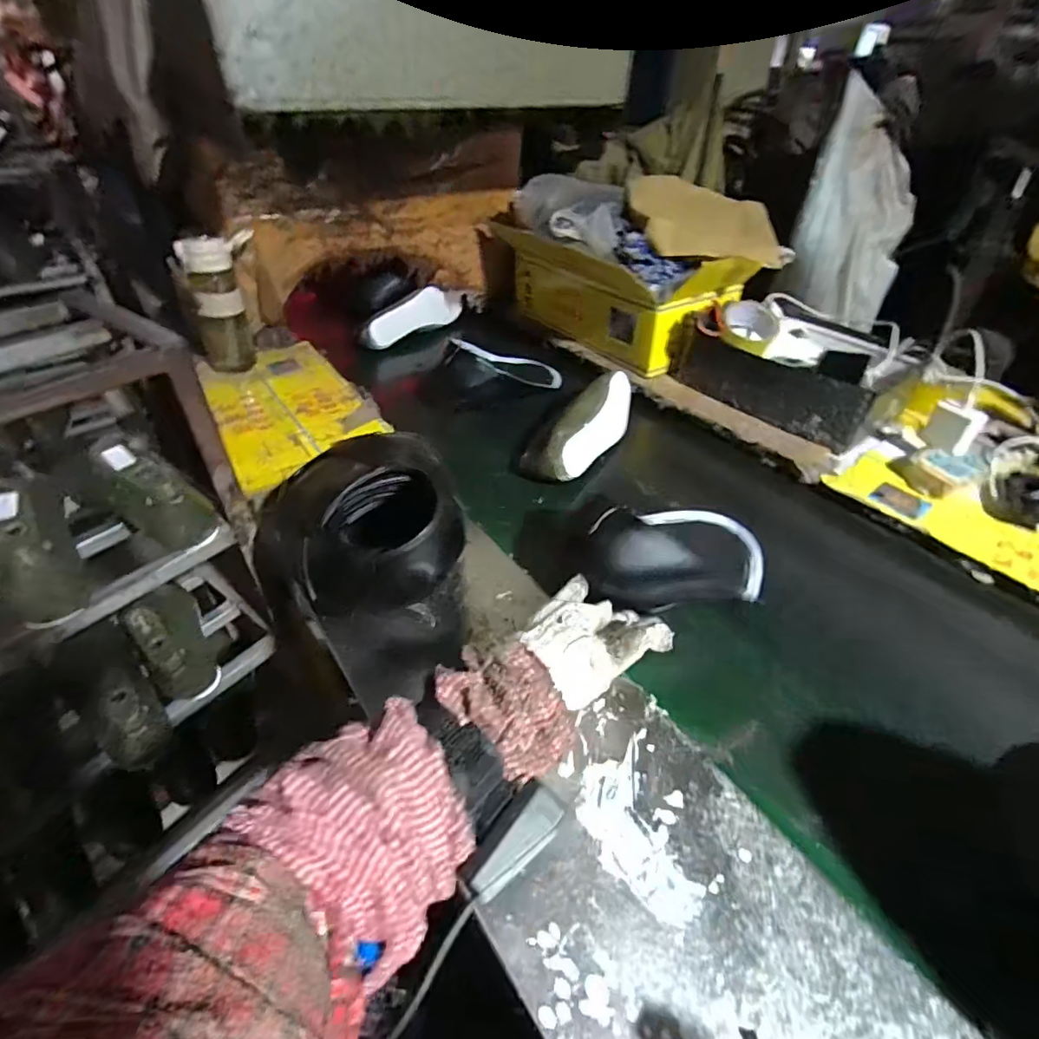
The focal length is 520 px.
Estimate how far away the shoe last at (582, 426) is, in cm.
81.8
